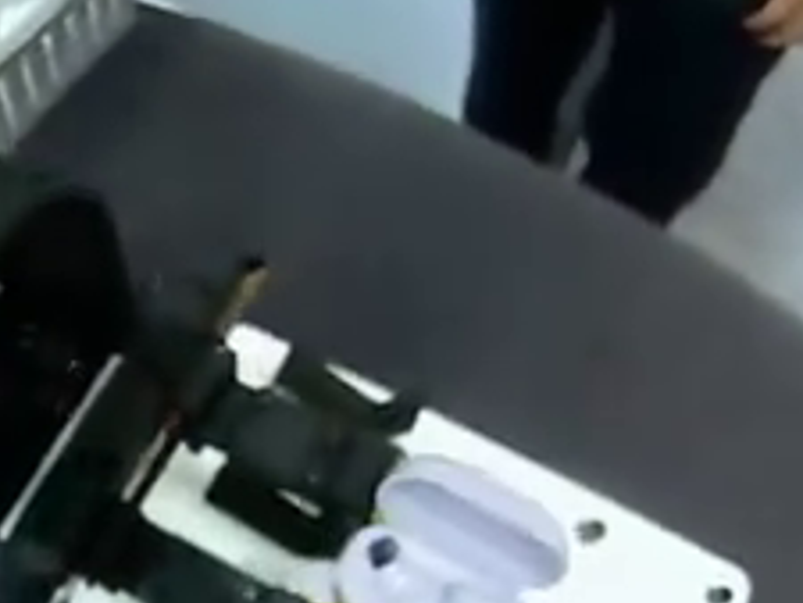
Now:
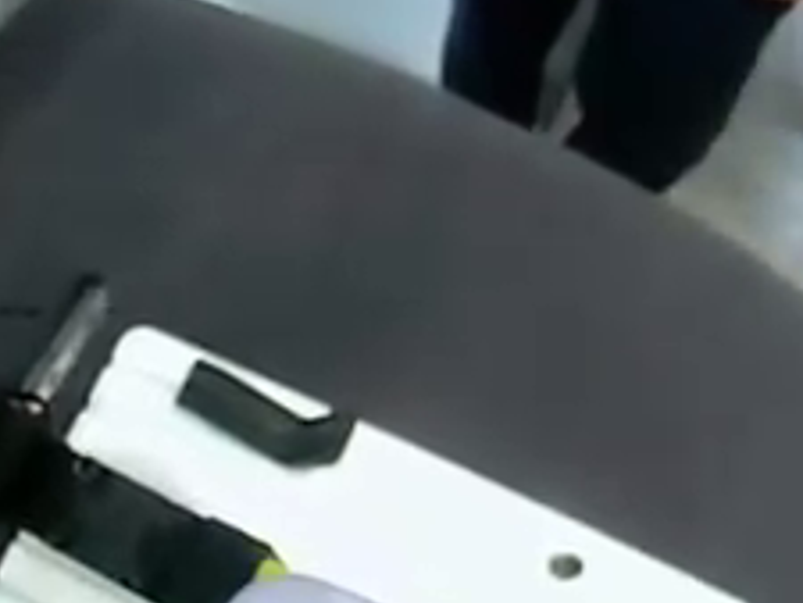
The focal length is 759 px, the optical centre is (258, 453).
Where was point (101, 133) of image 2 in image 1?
[194, 159]
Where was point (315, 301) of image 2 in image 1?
[382, 308]
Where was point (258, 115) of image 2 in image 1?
[330, 150]
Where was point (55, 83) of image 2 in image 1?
[150, 113]
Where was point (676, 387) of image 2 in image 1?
[681, 387]
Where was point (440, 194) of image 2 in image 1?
[484, 222]
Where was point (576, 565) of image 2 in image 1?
[600, 529]
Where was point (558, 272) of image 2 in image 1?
[582, 290]
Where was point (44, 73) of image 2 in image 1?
[140, 103]
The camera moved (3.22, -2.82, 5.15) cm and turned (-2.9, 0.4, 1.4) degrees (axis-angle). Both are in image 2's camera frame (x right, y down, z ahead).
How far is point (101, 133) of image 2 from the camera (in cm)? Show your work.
Same point in image 1: (194, 159)
Lens distortion: too large to triangulate
Estimated depth ≈ 33.0 cm
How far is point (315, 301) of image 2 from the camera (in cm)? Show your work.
Same point in image 1: (382, 308)
Lens distortion: small
With the camera's turn undone = (382, 308) rotated by (2.9, -0.4, -1.4) degrees = (374, 265)
Disparity in x = 374 - 315 = 59 px
Pixels from centre = 374 - 258 = 116 px
Depth = (focal length · move right - pixels from centre · move ahead) / disparity = (759 · 3.22 - 116 · 5.15) / 59 = (2443.98 - 597.4) / 59 = 1846.58 / 59 = 31.3 cm
